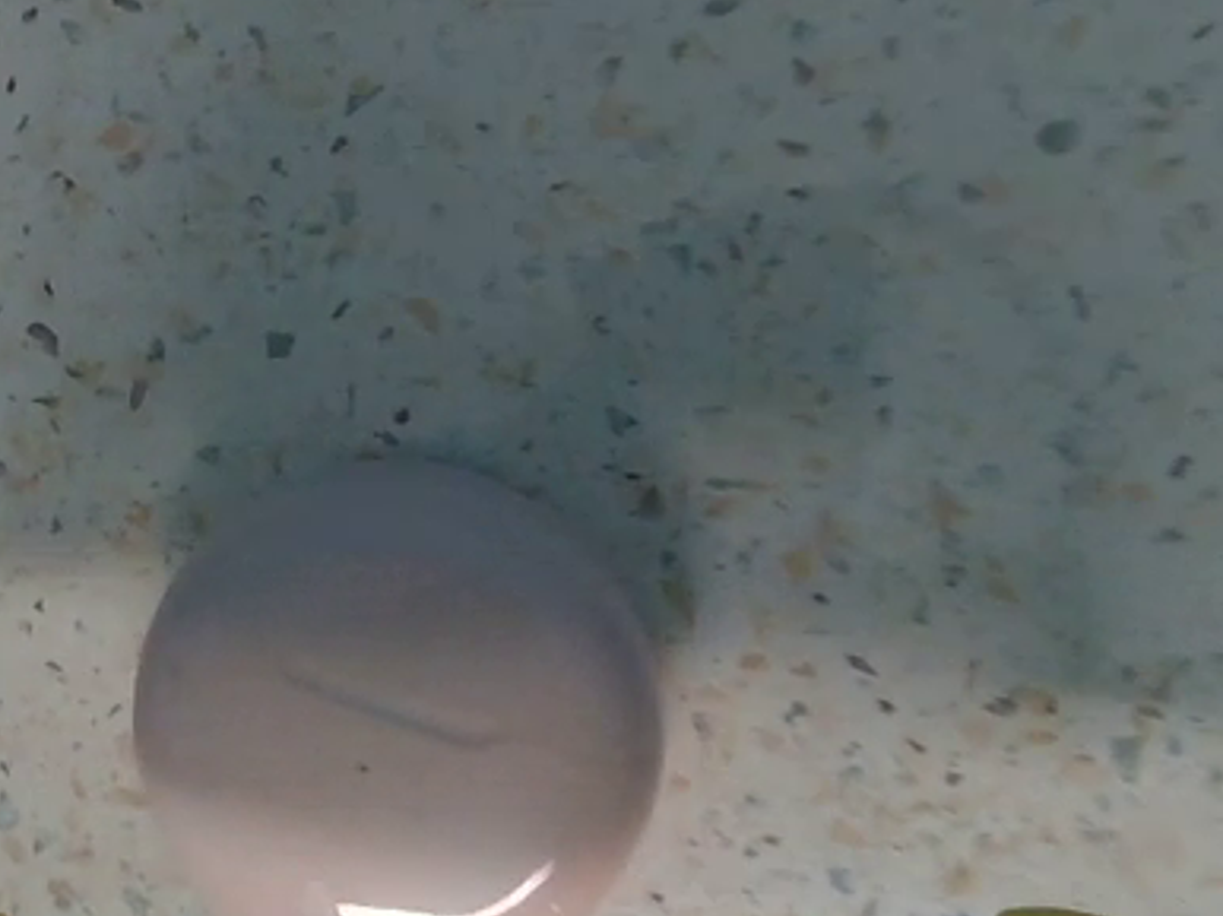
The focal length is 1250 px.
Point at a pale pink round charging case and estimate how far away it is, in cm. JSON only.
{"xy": [400, 740], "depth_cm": 10.7}
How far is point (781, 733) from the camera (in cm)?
12.1
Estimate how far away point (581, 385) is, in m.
0.12
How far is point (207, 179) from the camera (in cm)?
12.3
